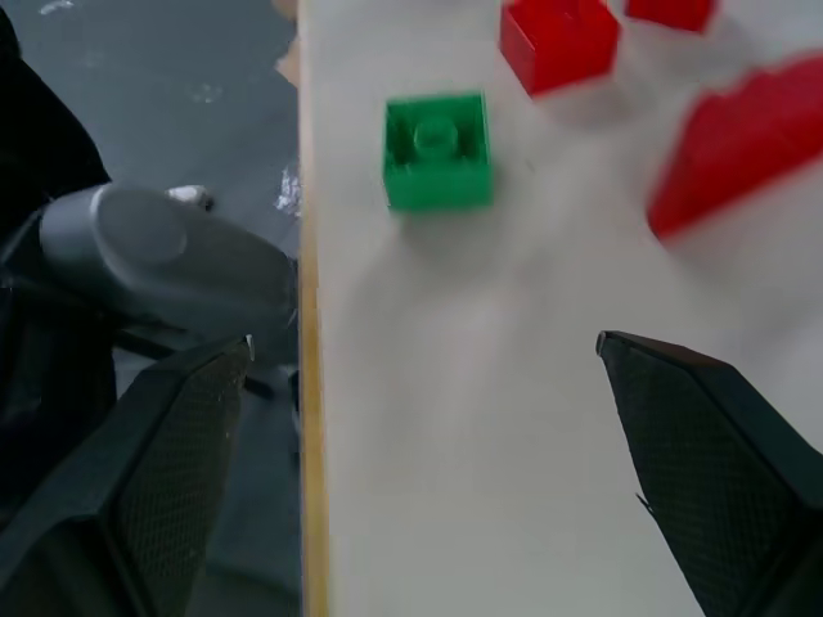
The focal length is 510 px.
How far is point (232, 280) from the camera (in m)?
0.381
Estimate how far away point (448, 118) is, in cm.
16.7
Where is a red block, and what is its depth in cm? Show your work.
Location: (558, 44)
Opposite edges: (500, 48), (616, 48)
Apparent size = 616 - 500 = 116 px
Physical size ~ 4.4 cm
Distance from the camera = focal length * physical size / apparent size = 510 * 4.4 / 116 = 19.3 cm
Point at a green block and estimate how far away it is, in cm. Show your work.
Location: (435, 151)
Opposite edges: (432, 96), (440, 208)
Apparent size = sqrt((440 - 432)**2 + (208 - 96)**2) = 112 px
Physical size ~ 3.6 cm
Distance from the camera = focal length * physical size / apparent size = 510 * 3.6 / 112 = 16.4 cm
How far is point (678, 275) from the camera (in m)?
0.152
